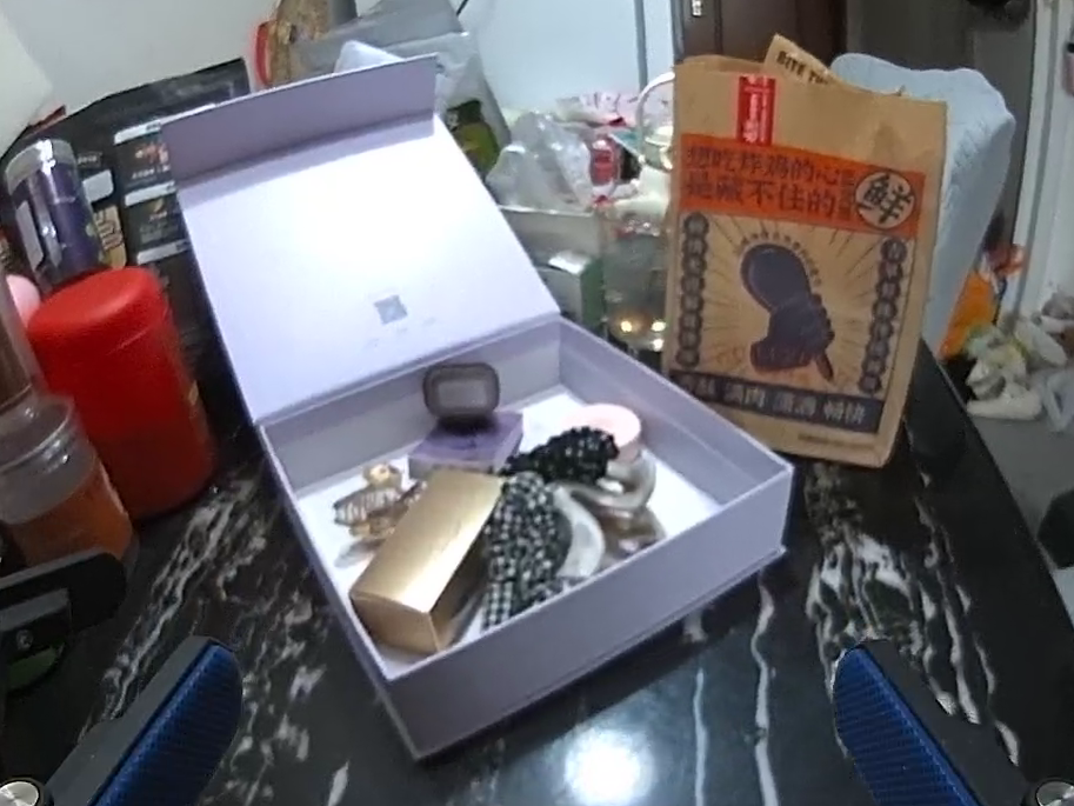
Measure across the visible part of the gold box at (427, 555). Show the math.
True span ≈ 4.9 cm
Edge pixels: (387, 538), (478, 577)
Apparent span = sqrt((478 - 387)^2 + (577 - 538)^2) = 99 px
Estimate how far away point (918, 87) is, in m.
0.75
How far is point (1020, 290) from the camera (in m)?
1.75
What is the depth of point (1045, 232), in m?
1.64
